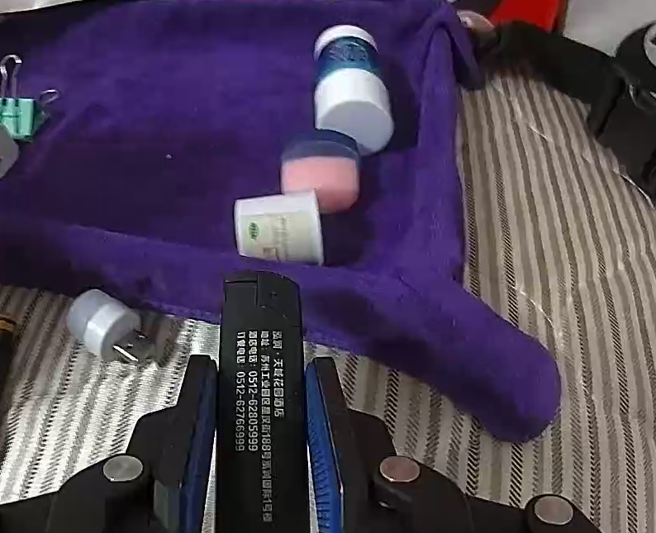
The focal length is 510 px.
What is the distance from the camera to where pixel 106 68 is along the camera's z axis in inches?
12.21

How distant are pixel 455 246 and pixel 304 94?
0.497ft

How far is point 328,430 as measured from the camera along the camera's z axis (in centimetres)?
9.1

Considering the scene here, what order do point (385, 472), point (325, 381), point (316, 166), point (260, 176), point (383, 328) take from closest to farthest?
point (385, 472), point (325, 381), point (383, 328), point (316, 166), point (260, 176)

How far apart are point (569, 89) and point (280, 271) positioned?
0.236 metres

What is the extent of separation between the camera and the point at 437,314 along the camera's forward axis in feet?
0.528

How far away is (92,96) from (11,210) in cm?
10.1

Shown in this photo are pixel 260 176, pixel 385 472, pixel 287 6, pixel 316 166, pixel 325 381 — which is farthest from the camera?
pixel 287 6

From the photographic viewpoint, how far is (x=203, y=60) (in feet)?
0.997

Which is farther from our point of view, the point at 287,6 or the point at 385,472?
the point at 287,6

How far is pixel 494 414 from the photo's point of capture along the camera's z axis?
165mm

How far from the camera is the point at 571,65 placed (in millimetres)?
276

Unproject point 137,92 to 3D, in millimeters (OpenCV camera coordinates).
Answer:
(-118, -109, 289)

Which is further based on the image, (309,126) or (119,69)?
(119,69)

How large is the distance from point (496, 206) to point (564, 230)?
36 mm

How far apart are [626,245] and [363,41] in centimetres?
17.2

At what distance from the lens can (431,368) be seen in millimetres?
174

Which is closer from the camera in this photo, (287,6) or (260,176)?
(260,176)

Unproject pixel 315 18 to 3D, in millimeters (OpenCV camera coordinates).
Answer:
(-5, -154, 290)

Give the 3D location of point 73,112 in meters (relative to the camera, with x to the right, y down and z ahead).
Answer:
(-0.159, -0.097, 0.281)

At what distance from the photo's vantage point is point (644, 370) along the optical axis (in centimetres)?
18.0

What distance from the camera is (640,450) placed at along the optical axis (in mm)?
160

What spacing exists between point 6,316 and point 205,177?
0.117 metres
